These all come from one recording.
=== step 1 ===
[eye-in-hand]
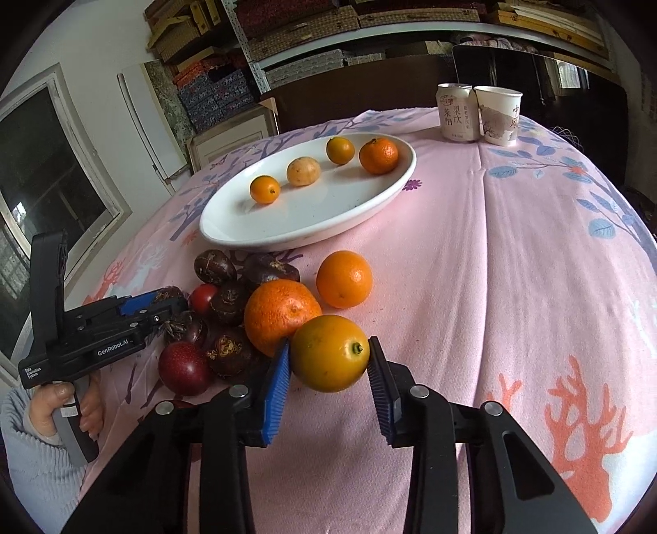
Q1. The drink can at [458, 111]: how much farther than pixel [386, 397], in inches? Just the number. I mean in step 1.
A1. 7.5

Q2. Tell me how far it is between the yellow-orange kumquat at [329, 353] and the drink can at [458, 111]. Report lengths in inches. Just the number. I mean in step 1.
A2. 14.3

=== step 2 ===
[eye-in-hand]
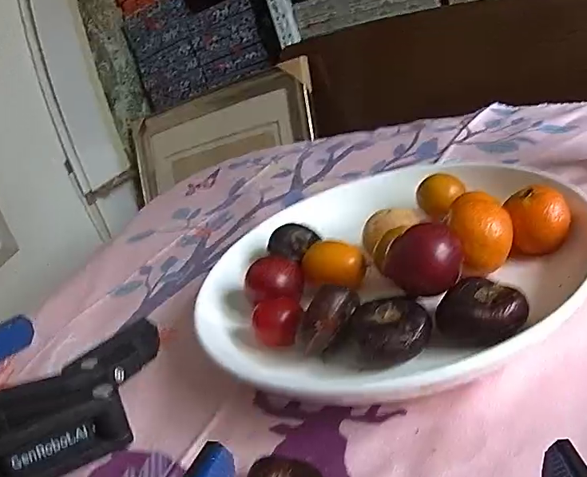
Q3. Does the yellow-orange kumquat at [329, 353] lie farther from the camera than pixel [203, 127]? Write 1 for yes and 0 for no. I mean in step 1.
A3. 0

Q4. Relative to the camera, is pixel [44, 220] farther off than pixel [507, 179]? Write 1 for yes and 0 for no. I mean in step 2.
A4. 1

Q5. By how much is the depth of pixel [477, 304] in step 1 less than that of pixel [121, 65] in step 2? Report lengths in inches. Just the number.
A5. 57.3

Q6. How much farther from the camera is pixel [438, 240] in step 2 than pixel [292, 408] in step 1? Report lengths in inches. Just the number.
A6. 4.3

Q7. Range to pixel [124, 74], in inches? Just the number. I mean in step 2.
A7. 63.0

